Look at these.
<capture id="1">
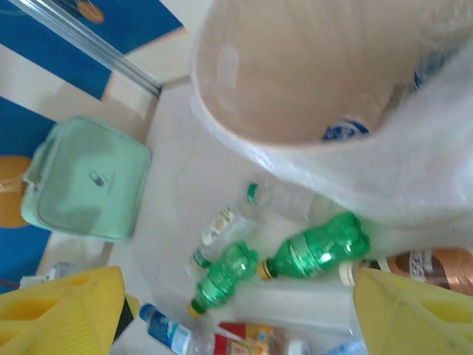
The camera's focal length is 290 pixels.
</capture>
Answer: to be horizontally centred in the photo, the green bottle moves left.
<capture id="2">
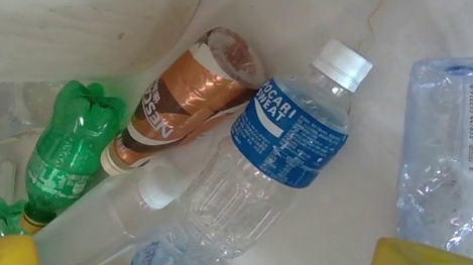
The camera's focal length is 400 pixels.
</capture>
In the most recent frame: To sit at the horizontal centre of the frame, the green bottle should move right.
